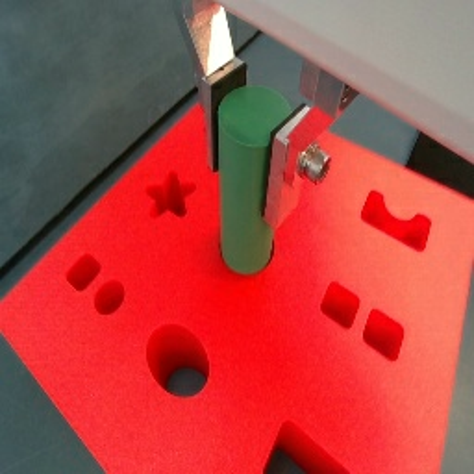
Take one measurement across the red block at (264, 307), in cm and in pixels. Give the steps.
Physical size ≈ 25.0 cm
Edges: (33, 272), (459, 338)
Apparent size = √((459 − 33)² + (338 − 272)²) = 431 px
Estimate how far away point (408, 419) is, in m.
0.13
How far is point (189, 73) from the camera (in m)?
0.38
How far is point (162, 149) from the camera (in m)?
0.24
